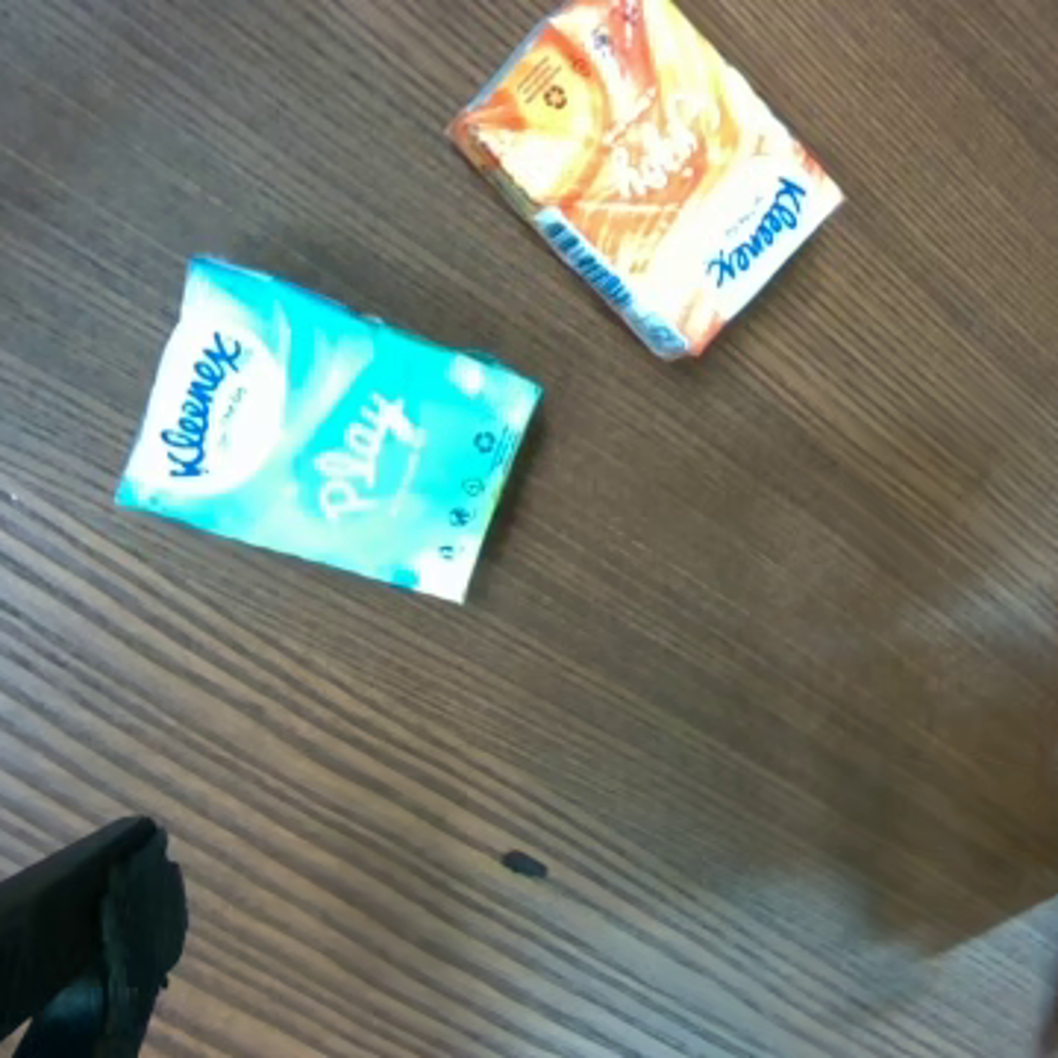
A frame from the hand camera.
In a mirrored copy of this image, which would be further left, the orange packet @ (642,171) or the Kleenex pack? the orange packet
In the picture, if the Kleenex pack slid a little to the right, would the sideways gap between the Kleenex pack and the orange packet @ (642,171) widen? no
